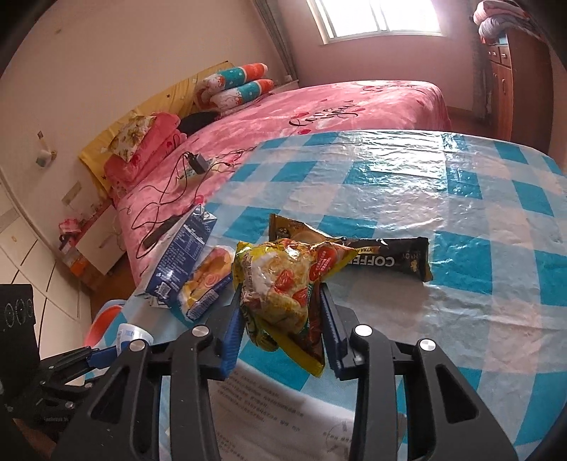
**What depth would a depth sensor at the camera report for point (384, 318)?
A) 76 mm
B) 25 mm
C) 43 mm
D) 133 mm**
D)

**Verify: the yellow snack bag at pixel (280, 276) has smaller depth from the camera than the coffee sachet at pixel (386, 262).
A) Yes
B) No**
A)

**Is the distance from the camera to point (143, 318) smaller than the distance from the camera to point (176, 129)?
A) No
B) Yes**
B)

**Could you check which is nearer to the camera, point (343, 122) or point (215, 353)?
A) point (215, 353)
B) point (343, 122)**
A)

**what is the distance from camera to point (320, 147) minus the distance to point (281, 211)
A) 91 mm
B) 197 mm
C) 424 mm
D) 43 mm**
A)

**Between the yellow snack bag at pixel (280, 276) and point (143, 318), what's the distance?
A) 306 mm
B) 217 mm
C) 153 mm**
B)

